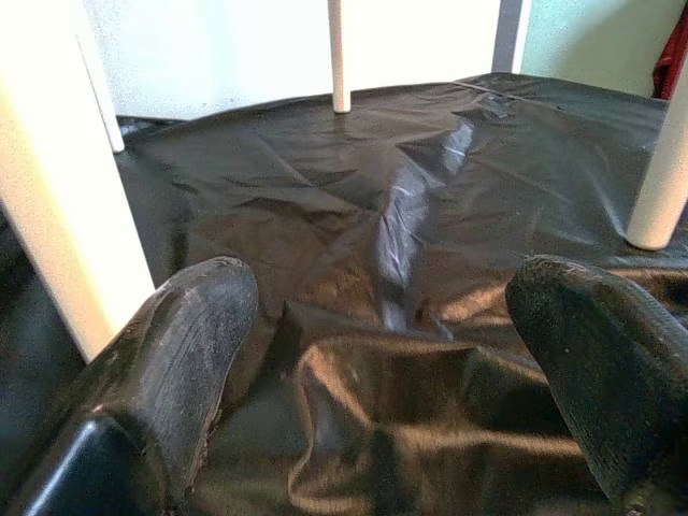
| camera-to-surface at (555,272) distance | 8.4 centimeters |
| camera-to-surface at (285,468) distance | 16.5 centimeters |
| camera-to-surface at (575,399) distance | 7.8 centimeters |
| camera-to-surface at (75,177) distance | 13.5 centimeters |
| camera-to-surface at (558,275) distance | 8.3 centimeters |
